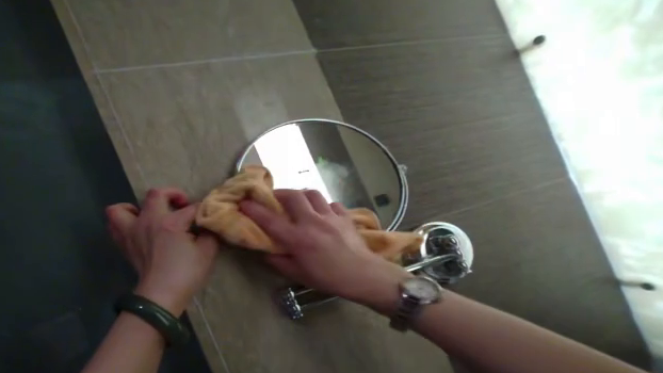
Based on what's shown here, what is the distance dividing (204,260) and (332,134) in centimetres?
171.3

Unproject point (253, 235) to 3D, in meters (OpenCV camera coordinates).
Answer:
(-0.069, 0.057, 0.282)

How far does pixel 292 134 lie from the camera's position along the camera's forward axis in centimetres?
177.9

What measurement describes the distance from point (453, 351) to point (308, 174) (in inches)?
65.53

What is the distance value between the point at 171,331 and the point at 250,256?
129mm

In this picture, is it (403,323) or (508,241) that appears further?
(508,241)

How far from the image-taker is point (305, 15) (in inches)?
17.40

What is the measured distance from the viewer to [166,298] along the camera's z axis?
0.737ft

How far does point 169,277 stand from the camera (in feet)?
0.77

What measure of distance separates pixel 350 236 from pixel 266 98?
0.23m

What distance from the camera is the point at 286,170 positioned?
1947 millimetres

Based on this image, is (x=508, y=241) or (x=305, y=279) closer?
(x=305, y=279)

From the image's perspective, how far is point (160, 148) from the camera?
1.056 feet

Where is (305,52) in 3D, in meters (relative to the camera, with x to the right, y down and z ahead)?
(-0.035, -0.214, 0.429)

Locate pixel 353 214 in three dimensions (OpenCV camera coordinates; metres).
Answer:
(0.021, 0.041, 0.364)

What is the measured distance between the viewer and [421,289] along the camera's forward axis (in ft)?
0.86

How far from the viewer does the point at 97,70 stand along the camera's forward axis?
0.31 m

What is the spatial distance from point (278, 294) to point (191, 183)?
0.18 metres

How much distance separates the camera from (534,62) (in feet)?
1.97

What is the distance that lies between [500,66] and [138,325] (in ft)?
2.08
